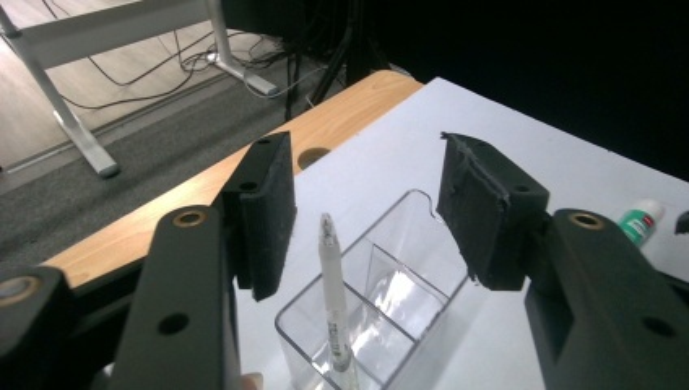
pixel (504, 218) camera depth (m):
0.08
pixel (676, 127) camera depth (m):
0.86
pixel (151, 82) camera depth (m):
1.66
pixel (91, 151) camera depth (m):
1.26
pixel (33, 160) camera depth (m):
1.26
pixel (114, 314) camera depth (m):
0.07
